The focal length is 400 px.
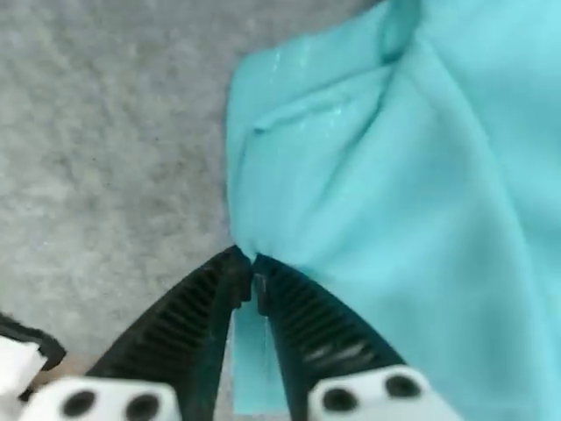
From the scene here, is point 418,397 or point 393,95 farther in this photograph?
point 393,95

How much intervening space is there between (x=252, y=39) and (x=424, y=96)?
43 mm

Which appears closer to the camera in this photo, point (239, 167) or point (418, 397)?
point (418, 397)

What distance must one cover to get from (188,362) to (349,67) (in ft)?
0.246

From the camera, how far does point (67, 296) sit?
0.444ft

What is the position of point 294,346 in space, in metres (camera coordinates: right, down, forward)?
(0.004, 0.032, 0.091)

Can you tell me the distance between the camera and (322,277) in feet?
0.399

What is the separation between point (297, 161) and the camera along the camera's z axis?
10.5cm

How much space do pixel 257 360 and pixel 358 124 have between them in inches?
3.42

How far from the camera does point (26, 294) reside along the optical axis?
0.449 feet

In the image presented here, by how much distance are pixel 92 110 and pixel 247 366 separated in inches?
3.76

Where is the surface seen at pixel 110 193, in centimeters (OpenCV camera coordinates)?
(-4.7, -0.4, 11.3)

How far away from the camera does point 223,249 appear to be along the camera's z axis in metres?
0.118

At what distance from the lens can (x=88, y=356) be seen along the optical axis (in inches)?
5.95

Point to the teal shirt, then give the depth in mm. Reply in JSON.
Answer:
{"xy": [394, 193], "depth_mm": 109}

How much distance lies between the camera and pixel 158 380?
0.080m

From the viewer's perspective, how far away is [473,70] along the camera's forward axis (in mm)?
91
